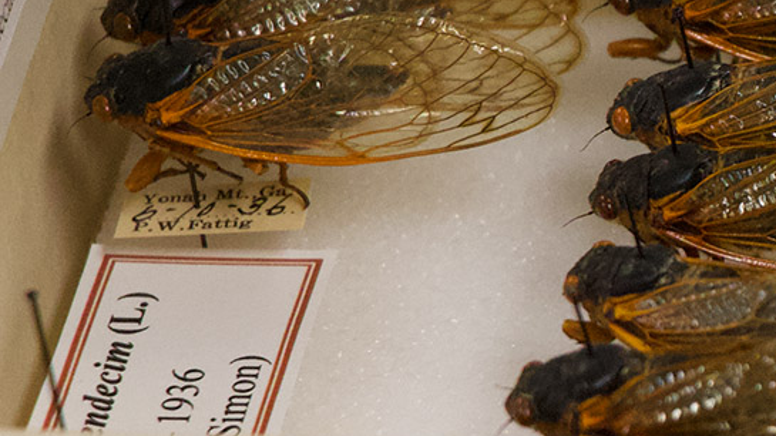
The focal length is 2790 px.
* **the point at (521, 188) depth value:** 23.1 cm.
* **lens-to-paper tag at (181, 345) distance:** 21.9 cm.
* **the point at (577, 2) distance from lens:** 24.1 cm.
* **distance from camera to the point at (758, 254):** 21.5 cm.
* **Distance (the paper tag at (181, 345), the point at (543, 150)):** 3.5 cm.
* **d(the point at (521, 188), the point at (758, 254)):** 2.5 cm.
